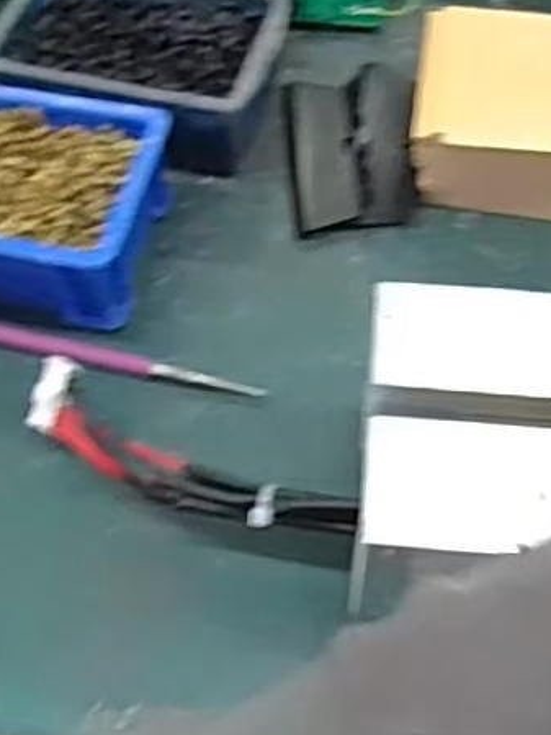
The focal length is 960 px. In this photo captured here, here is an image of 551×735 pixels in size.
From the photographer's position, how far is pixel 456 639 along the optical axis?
0.612 feet

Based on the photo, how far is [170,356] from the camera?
1.428 ft

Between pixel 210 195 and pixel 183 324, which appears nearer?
pixel 183 324

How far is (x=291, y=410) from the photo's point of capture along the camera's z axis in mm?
422

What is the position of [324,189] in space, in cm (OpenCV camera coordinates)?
(2.5, -9.1, 48.2)

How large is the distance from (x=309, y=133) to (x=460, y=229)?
3.77 inches

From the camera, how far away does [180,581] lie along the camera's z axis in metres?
0.386

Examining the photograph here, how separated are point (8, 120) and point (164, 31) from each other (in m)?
0.104

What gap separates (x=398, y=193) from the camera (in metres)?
0.483

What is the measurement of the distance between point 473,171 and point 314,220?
82 millimetres

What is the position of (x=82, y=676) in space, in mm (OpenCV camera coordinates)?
(-73, 117, 367)

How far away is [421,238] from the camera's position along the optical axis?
1.559 feet

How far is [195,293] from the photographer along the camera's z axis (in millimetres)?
460

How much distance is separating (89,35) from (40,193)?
0.119m

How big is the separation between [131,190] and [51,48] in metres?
0.128

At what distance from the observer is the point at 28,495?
0.405 meters

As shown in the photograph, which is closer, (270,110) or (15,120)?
(15,120)

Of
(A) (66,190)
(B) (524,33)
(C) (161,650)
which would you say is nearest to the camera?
(C) (161,650)

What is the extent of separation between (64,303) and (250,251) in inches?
3.81

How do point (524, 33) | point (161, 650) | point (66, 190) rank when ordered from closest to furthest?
point (161, 650), point (66, 190), point (524, 33)

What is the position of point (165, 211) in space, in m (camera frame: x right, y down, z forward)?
(-0.056, -0.080, 0.486)

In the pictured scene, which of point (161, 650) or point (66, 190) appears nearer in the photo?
point (161, 650)

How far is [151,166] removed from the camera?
43.3 cm
